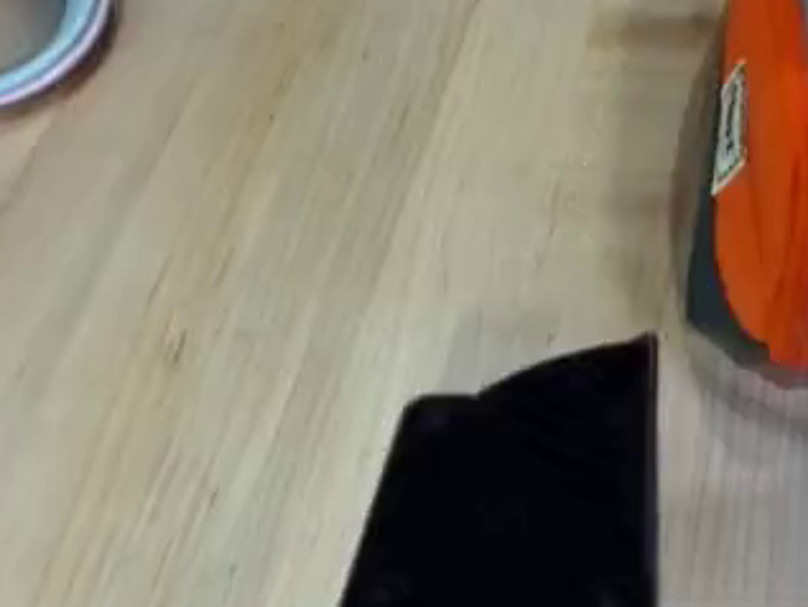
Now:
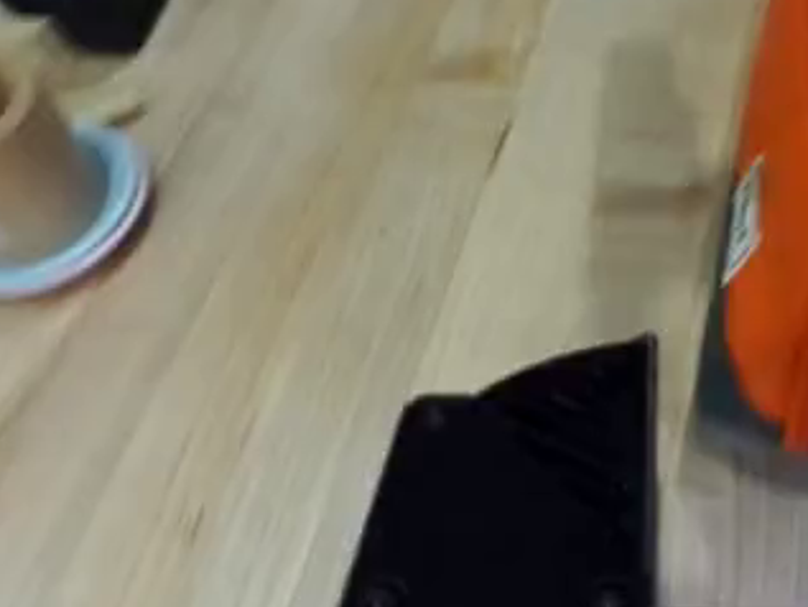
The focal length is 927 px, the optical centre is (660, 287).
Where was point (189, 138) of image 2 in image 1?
out of view
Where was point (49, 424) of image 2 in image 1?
[19, 246]
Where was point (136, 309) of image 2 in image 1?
[104, 130]
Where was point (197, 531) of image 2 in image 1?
[179, 357]
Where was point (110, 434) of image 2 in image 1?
[84, 258]
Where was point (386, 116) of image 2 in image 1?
out of view
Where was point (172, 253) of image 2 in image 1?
[139, 72]
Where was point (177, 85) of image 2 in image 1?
out of view
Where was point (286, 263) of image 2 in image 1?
[263, 86]
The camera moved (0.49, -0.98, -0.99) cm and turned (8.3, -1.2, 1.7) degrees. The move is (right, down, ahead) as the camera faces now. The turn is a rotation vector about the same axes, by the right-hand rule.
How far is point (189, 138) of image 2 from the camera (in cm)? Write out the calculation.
In image 1: out of view, so can't triangulate
Depth by eye: about 39.5 cm
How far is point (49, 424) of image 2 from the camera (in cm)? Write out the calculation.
In image 1: (19, 246)
Lens distortion: small
With the camera's turn undone = (19, 246) rotated by (-8.3, 1.2, -1.7) degrees = (45, 399)
Disparity in y = 399 - 424 = -25 px
Pixels from centre = 399 - 287 = 112 px
Depth = (focal length * move down - pixels from centre * move ahead) / disparity = (927 * (-0.98) - 112 * (-0.99)) / (-25) = (-908.46 - (-110.88)) / (-25) = -797.58 / (-25) = 31.9 cm
